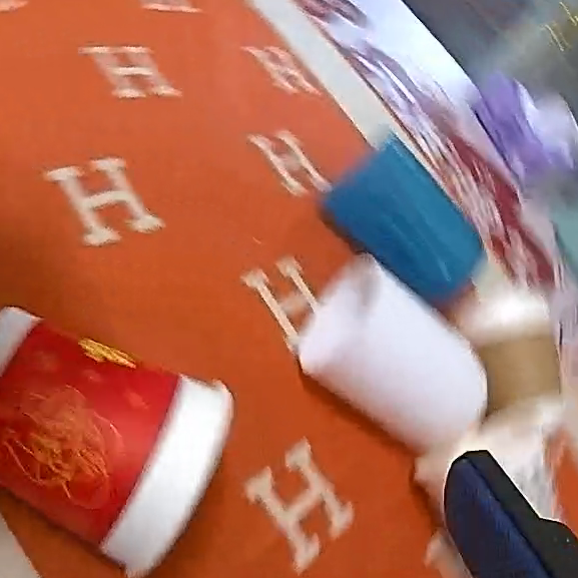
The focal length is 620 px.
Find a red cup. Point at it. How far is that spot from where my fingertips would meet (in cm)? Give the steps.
Where the fingertips would meet: at (221, 465), depth ≈ 12.9 cm
Red cup: at (89, 439), depth ≈ 18.0 cm
Forward = object depth − fingertip depth = 18.0 − 12.9 = 5.1 cm
Right of the fingertips ≈ -4.0 cm
Down from the fingertips ≈ 0.7 cm
Straight-line distance = √(forward² + right² + down²) = √(5.1² + (-4.0)² + 0.7²) = 6.5 cm
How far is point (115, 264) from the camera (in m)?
0.281
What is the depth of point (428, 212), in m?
0.351
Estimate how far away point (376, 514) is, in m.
0.284
